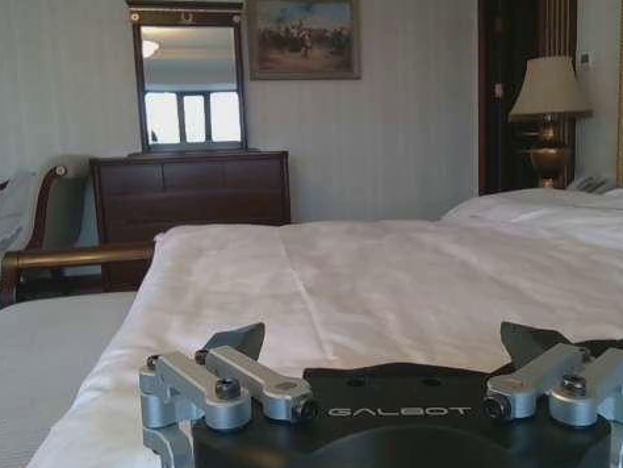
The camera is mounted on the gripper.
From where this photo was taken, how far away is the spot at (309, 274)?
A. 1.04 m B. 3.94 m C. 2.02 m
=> A
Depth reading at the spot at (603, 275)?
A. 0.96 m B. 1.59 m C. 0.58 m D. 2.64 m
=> A
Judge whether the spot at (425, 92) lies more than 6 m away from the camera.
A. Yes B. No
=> B
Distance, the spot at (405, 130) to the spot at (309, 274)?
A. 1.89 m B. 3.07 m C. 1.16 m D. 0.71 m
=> B
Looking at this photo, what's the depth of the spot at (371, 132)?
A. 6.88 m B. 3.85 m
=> B
